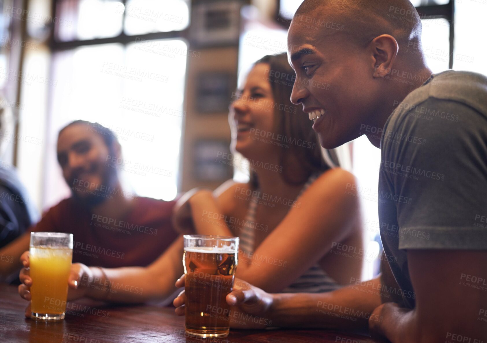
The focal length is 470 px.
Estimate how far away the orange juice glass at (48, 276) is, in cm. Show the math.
Endpoints: (52, 232), (46, 320)
Actual span ≈ 19.9 cm
Apparent span = √((52 - 46)² + (320 - 232)²) = 88 px
Distance = focal length × actual span / apparent span = 470 × 19.9 / 88 = 106.3 cm
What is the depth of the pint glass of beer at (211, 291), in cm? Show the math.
Endpoints: (211, 235), (208, 337)
Actual span ≈ 19.9 cm
Apparent span = √((211 - 208)² + (337 - 235)²) = 102 px
Distance = focal length × actual span / apparent span = 470 × 19.9 / 102 = 91.7 cm
